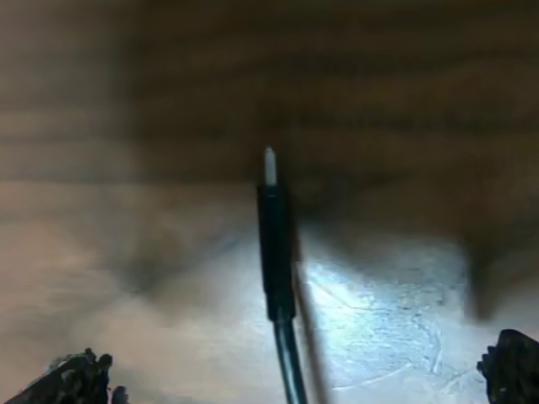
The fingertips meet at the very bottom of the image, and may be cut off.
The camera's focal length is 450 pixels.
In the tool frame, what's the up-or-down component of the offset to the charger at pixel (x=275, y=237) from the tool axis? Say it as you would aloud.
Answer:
Up three centimetres
